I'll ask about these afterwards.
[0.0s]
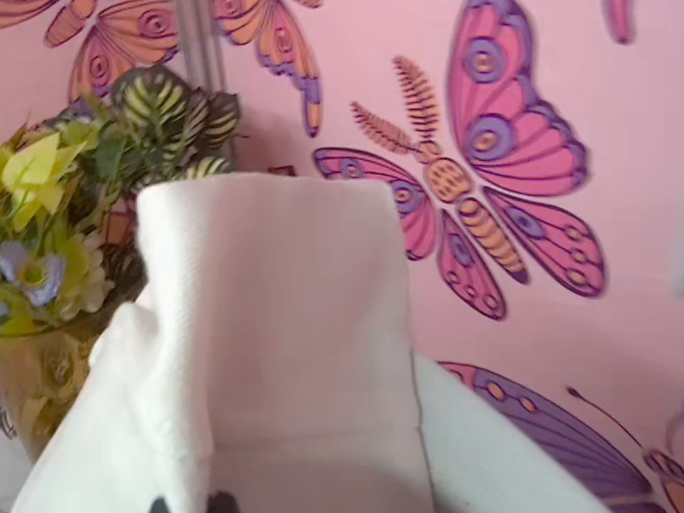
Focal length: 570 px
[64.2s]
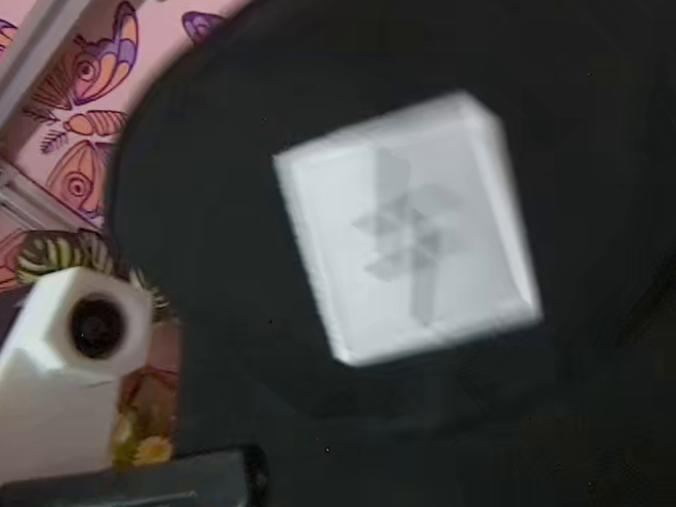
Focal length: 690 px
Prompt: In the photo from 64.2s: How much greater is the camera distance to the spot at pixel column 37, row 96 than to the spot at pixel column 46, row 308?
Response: 52.6 cm

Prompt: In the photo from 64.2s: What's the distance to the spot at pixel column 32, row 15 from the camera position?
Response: 65.5 cm

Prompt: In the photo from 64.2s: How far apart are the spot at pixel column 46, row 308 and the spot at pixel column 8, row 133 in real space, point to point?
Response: 63.8 cm

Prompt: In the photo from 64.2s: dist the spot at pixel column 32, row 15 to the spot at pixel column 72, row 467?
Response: 49.1 cm

